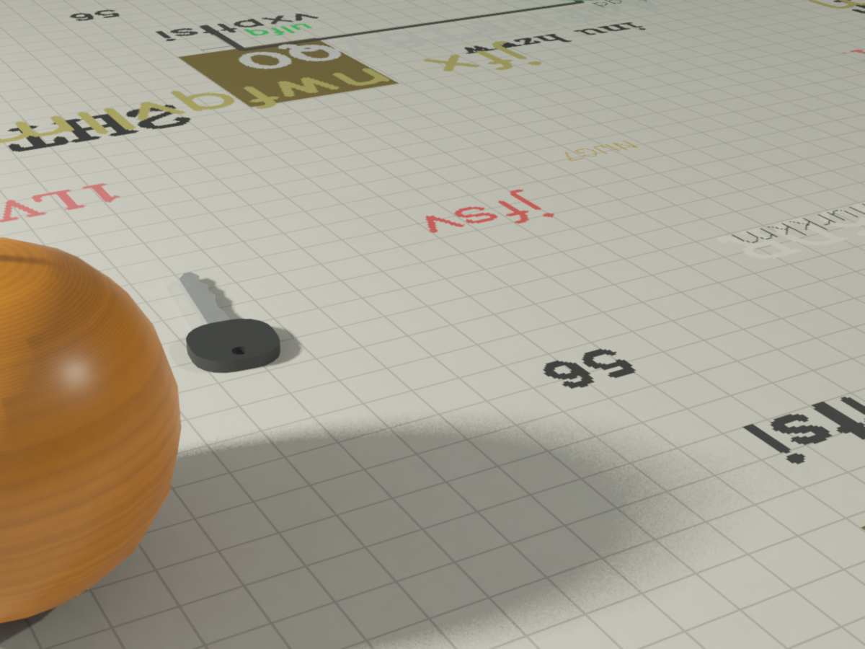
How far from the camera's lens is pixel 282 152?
18.11 inches

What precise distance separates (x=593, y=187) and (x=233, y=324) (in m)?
0.138

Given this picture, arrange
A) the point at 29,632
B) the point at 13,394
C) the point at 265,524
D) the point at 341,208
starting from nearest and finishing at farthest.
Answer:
the point at 13,394 < the point at 29,632 < the point at 265,524 < the point at 341,208

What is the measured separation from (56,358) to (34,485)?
20 millimetres

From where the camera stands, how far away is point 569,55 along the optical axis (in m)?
0.562

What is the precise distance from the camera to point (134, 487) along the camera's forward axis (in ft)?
0.755

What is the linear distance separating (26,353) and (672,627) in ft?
0.380

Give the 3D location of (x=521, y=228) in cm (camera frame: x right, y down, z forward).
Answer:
(2.5, -2.7, 40.4)

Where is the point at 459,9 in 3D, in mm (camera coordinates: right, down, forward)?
(12, -137, 627)

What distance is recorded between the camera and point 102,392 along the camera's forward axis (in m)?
0.224

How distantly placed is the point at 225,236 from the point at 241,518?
0.139 metres

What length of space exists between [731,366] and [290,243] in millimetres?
129

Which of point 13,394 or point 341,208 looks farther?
point 341,208

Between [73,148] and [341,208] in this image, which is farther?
[73,148]

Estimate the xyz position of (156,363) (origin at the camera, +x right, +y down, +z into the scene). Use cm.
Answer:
(-4.5, 0.6, 23.8)

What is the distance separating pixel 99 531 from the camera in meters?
0.227

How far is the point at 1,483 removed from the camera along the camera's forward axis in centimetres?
21.4

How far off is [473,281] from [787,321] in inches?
3.12

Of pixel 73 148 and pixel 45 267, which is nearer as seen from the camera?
pixel 45 267

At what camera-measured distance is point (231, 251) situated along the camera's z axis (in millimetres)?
389

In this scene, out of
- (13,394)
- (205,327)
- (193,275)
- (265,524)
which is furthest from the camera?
(193,275)

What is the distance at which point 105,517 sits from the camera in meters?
0.227

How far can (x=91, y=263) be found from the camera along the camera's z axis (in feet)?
1.252
